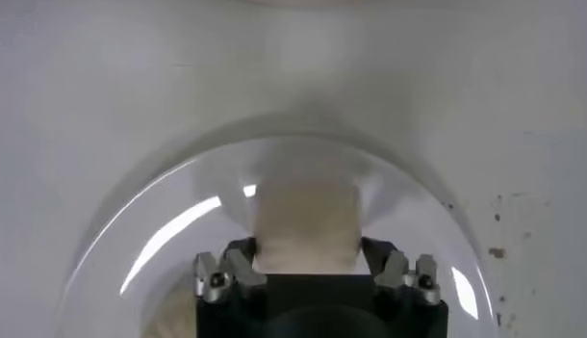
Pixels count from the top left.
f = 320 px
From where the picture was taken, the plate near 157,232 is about 22 cm away.
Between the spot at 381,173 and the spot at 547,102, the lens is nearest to the spot at 381,173.
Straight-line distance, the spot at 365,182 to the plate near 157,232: 15 cm.
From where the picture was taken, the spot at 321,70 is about 25 cm away.
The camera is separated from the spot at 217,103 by 24 cm.
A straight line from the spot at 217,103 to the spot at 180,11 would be 8 cm long.
